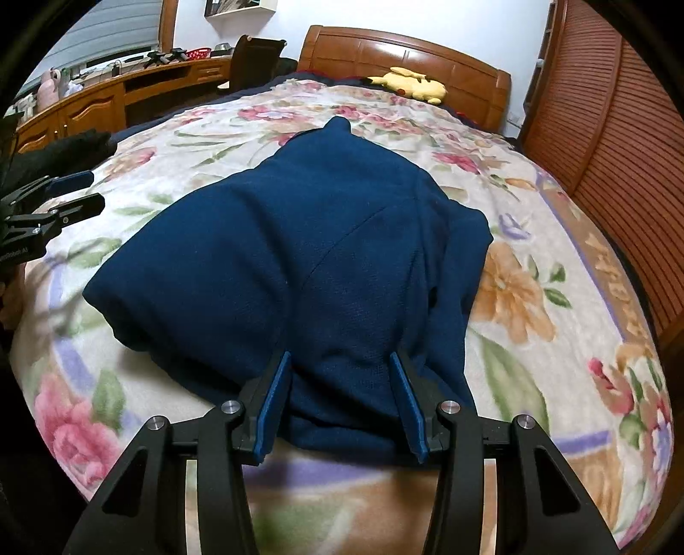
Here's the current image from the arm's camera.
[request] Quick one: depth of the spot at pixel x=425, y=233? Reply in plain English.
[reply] The camera is separated from the spot at pixel x=425, y=233 by 15.8 cm.
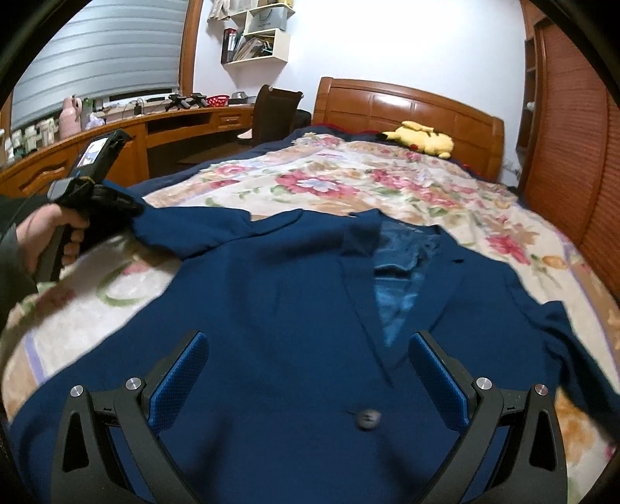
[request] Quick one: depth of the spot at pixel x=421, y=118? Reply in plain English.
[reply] The camera is separated from the spot at pixel x=421, y=118 by 132.9 cm.
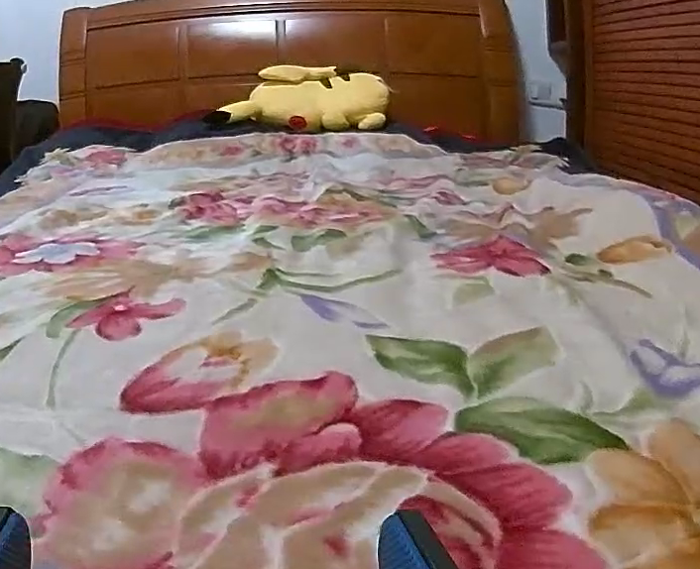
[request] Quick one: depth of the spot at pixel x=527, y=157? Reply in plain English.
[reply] The camera is separated from the spot at pixel x=527, y=157 by 146.9 cm.
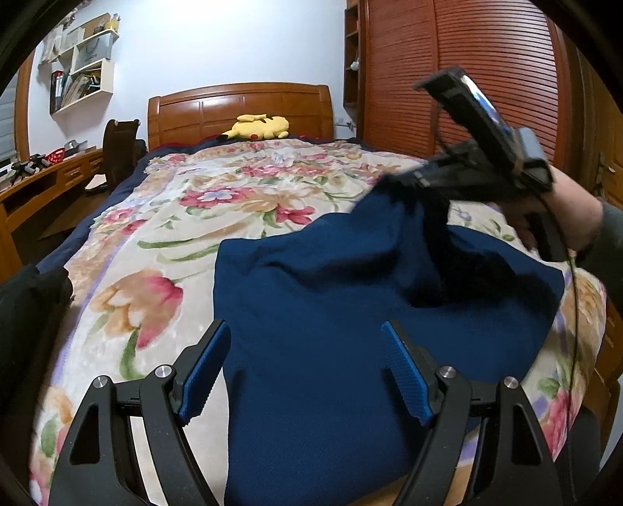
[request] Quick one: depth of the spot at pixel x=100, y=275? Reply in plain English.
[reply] The camera is separated from the spot at pixel x=100, y=275 by 28.3 cm.
